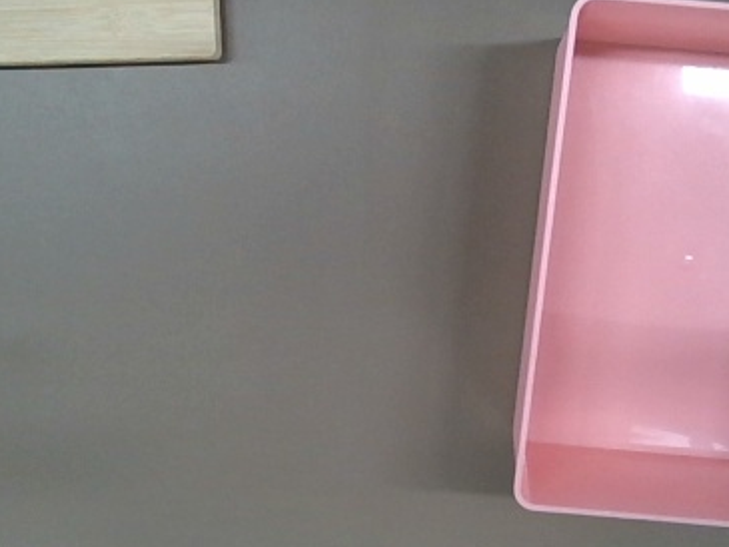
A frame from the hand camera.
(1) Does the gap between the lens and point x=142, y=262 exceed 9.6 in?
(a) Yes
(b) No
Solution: (a) Yes
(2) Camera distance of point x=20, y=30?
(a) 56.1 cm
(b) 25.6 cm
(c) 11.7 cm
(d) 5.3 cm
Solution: (a) 56.1 cm
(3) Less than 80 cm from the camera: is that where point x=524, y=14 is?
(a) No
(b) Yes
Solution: (b) Yes
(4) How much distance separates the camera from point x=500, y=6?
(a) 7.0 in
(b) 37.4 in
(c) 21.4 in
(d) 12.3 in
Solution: (c) 21.4 in
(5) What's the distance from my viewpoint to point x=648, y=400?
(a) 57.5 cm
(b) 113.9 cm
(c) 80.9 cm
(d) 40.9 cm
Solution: (a) 57.5 cm
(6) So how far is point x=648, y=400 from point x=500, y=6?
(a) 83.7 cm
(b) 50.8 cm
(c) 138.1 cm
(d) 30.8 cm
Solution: (d) 30.8 cm
